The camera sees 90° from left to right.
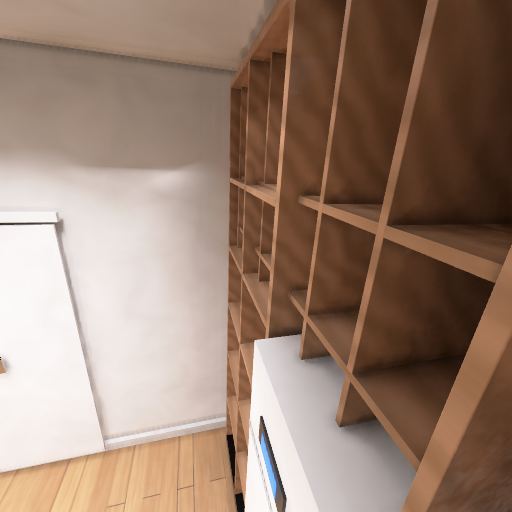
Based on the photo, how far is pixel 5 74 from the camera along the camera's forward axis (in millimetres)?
1346

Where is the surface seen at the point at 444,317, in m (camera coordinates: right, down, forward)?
(0.405, 0.132, 0.550)

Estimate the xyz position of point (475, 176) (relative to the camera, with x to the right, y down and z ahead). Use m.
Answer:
(0.376, -0.136, 0.439)

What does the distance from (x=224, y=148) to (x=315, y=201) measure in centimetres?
127.1

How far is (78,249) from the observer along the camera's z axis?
1729 mm

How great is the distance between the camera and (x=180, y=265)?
1943 millimetres

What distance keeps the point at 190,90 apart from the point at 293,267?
138.1cm

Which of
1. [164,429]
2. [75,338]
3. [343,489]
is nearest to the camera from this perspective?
[343,489]

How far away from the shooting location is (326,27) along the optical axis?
2.065 ft

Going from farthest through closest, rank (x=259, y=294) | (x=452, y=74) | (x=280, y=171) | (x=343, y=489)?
(x=259, y=294) > (x=280, y=171) > (x=343, y=489) > (x=452, y=74)

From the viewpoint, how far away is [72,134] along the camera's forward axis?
1.504m

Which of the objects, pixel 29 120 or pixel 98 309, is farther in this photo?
pixel 98 309

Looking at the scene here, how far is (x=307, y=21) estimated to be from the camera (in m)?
0.615

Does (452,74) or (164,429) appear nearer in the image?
(452,74)

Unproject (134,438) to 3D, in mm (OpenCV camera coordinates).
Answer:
(-1116, 1677, 2354)

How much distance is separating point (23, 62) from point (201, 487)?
122.52 inches

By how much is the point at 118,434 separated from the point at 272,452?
2.381 metres

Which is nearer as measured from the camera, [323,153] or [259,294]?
[323,153]

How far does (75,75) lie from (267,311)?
1660 mm

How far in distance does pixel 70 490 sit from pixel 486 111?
3.234 m

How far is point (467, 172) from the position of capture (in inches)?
17.02

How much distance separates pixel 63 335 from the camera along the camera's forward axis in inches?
72.18

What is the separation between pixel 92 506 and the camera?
1956 millimetres
